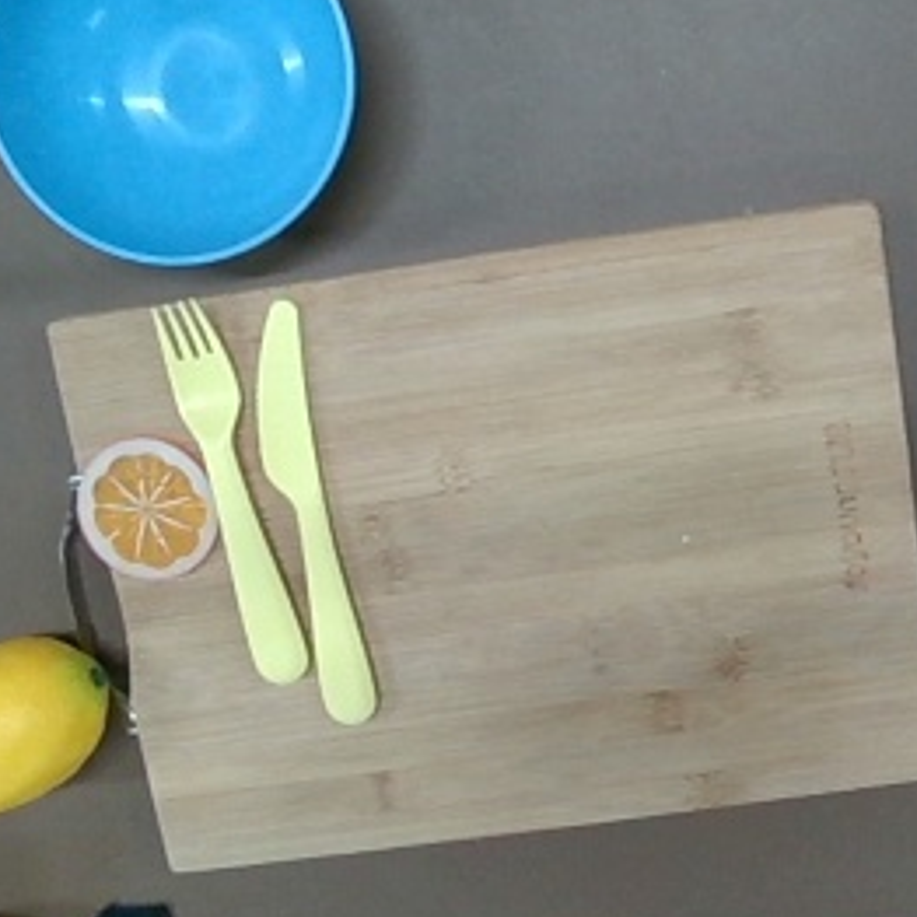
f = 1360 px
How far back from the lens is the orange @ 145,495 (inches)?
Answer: It's about 21.3 in away.
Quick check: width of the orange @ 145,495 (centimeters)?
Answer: roughly 5.6 cm
